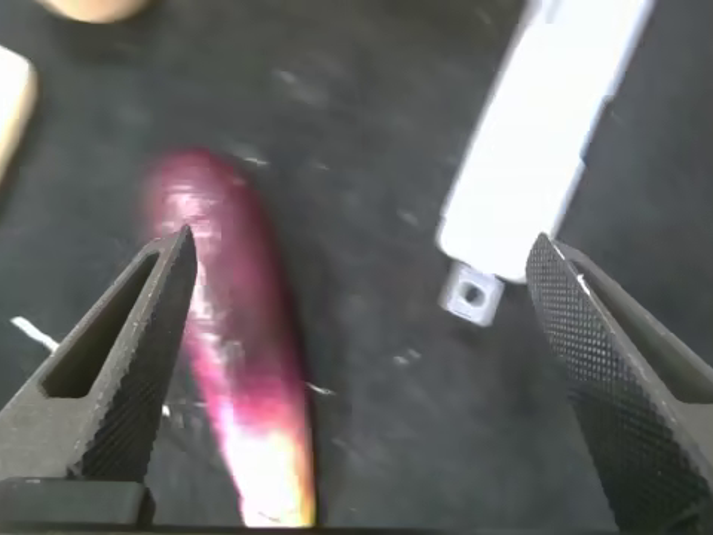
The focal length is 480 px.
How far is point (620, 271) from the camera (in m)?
0.181
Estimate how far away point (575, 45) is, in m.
0.179
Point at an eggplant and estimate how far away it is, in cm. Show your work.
Position in the image: (241, 341)
Edges: (188, 355), (292, 325)
Apparent size = √((292 − 188)² + (355 − 325)²) = 108 px
True size ≈ 3.8 cm
Depth = focal length × true size / apparent size = 480 × 3.8 / 108 = 16.9 cm
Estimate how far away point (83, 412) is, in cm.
7.9
